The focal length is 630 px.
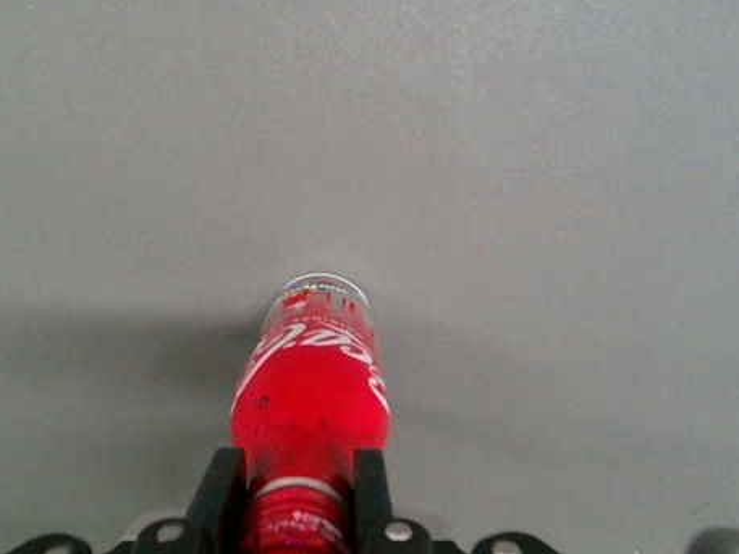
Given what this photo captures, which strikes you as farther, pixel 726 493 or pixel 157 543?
pixel 726 493

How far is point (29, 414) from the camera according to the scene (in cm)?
29.6

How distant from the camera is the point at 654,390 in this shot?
1.066 feet

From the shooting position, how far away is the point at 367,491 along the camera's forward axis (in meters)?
0.13

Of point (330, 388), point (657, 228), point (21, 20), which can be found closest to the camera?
point (330, 388)

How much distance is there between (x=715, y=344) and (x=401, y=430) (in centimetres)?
16.3

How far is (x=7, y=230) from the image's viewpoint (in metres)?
0.28

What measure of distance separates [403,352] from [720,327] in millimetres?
159

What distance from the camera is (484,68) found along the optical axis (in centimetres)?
28.3

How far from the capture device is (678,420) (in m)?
0.33

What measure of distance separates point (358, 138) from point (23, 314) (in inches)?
7.04

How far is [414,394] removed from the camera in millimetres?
313

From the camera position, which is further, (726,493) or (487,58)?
(726,493)

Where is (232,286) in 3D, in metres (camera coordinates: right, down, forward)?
(-0.065, 0.005, 0.293)

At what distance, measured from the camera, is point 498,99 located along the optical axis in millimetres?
286

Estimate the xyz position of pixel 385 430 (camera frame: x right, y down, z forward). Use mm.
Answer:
(4, 43, 175)

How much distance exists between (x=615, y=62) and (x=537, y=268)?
0.329ft

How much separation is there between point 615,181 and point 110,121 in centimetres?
23.4

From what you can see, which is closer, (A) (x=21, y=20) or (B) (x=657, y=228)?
(A) (x=21, y=20)

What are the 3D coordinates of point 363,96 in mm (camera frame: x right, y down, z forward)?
(-3, -82, 280)

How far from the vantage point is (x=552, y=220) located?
301 millimetres

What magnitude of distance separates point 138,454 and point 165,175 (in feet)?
0.46

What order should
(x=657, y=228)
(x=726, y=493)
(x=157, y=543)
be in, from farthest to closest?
(x=726, y=493), (x=657, y=228), (x=157, y=543)
